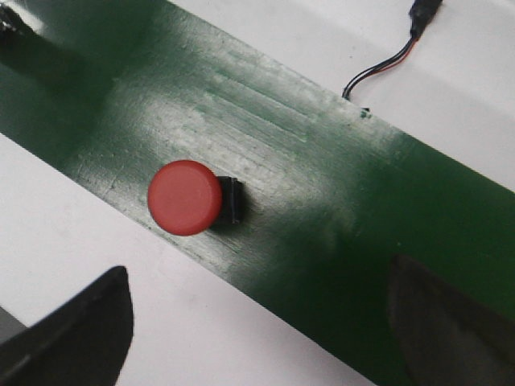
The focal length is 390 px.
[request] will need to grip the red button, how wide is it
A. 3.4 cm
B. 1.8 cm
C. 0.5 cm
D. 0.9 cm
[reply] A
[request] What's the as-the-crow-flies distance from the small black connector seen at x=421, y=22 to the red button seen at x=185, y=189?
A. 36.6 cm
B. 24.2 cm
C. 16.0 cm
[reply] B
[request] Which is closer to the camera if you compare the small black connector seen at x=421, y=22 and the red button?
A. the small black connector
B. the red button
[reply] B
